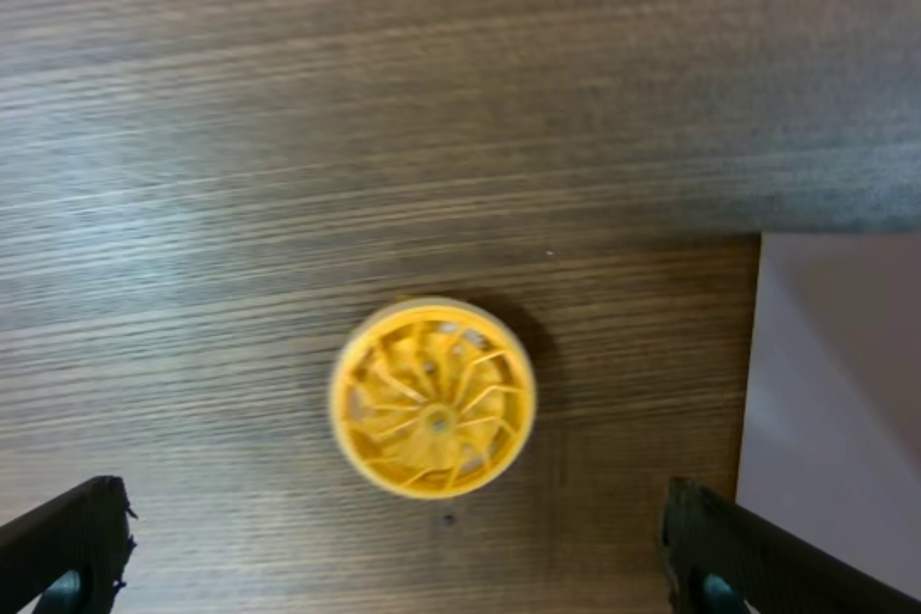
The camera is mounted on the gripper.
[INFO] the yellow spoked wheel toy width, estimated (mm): 51
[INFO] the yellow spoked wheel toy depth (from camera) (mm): 138
